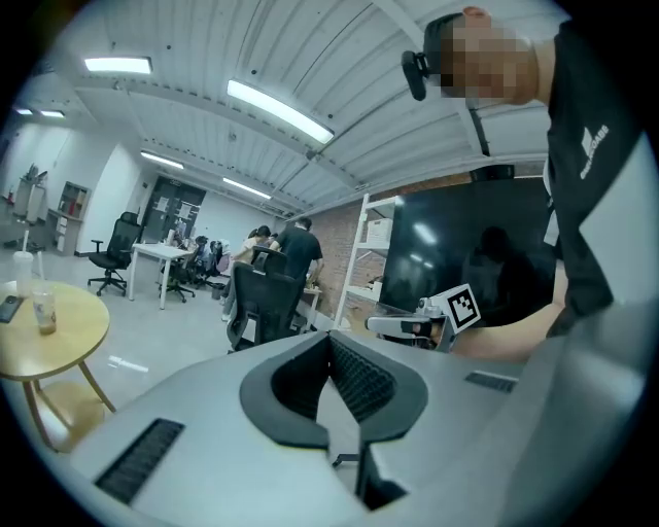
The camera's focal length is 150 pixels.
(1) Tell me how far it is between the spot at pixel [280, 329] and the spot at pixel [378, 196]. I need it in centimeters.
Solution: 227.8cm
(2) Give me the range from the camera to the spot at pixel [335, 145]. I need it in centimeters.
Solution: 188.6cm
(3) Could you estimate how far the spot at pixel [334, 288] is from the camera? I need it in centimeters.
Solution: 255.2cm
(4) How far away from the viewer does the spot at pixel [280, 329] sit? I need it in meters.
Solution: 1.021m
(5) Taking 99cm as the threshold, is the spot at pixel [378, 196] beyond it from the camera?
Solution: yes
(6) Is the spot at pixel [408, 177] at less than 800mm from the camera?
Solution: no
